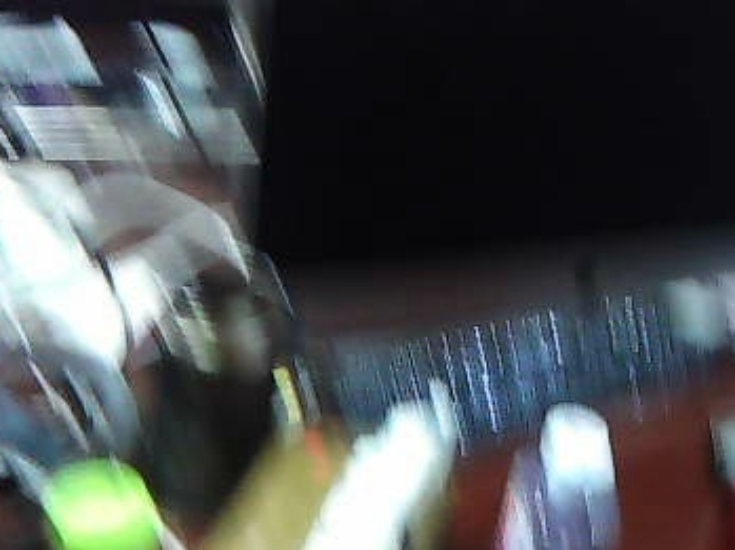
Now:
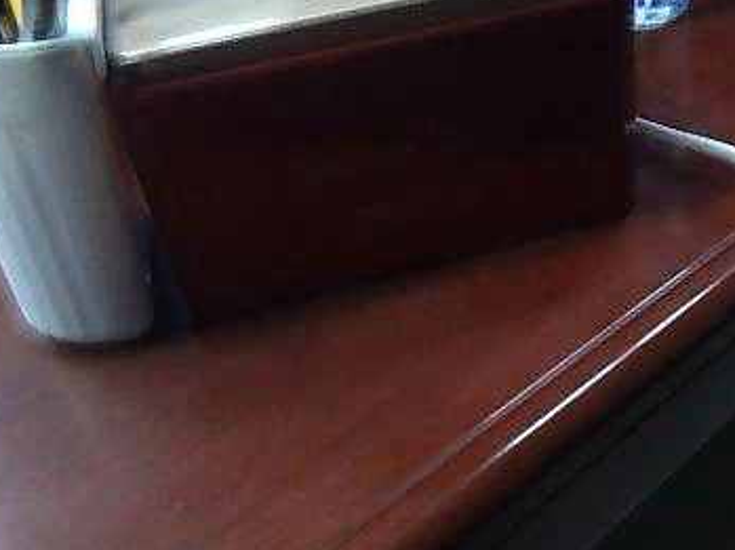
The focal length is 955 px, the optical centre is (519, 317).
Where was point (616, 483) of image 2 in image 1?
out of view
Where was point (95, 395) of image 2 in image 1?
out of view
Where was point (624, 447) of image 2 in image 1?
out of view
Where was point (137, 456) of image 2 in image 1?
out of view
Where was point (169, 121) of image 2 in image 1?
out of view
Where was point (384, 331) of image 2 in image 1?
out of view
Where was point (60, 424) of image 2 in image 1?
out of view
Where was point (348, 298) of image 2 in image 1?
out of view
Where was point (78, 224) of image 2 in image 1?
out of view
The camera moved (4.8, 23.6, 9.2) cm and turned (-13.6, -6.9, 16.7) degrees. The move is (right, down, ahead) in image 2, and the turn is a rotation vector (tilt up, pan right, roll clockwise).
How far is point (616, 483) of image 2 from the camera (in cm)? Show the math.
In image 1: out of view, so can't triangulate
Depth ≈ 30.5 cm
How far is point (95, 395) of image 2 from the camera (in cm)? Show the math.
In image 1: out of view, so can't triangulate
Depth ≈ 29.6 cm
